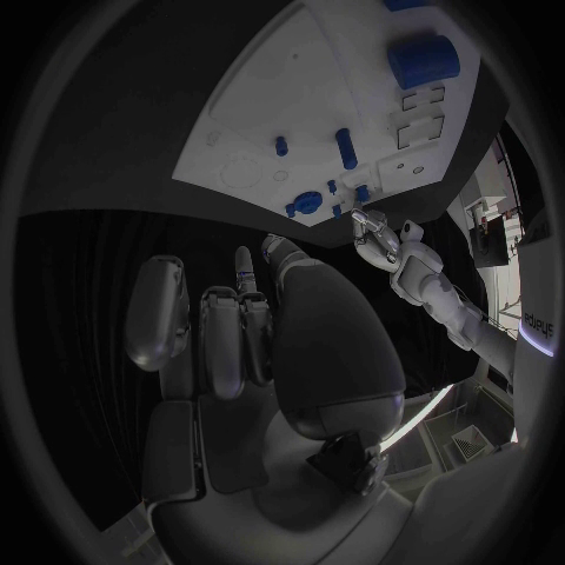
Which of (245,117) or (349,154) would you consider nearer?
(245,117)

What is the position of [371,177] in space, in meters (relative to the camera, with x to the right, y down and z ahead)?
(0.169, -0.153, 0.235)

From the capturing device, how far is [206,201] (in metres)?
0.261

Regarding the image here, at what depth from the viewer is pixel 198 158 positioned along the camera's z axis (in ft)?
0.524

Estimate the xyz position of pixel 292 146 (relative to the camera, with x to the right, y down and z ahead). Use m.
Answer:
(0.016, -0.128, 0.160)

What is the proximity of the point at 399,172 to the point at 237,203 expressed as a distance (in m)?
0.318

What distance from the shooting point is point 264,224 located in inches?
16.44

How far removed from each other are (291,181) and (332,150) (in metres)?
0.094

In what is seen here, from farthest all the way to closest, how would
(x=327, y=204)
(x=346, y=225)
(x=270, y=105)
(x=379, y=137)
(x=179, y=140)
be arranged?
(x=346, y=225) > (x=327, y=204) > (x=379, y=137) > (x=179, y=140) > (x=270, y=105)

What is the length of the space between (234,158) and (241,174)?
33mm

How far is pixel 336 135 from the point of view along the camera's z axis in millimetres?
145

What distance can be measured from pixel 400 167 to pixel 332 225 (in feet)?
0.997

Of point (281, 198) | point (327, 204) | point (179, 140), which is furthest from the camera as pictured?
point (327, 204)

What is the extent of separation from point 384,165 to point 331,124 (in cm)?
14.1

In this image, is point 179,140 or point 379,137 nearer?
point 179,140

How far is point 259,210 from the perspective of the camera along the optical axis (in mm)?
337

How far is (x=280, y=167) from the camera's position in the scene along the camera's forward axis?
0.213 meters

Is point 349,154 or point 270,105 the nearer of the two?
point 270,105

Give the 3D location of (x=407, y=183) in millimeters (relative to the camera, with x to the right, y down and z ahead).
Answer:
(281, -173, 250)

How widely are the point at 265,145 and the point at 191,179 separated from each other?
0.118 meters

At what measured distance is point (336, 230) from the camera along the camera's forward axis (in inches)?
21.91

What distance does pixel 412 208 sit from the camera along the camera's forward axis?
1.301 ft

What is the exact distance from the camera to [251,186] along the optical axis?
0.243 m
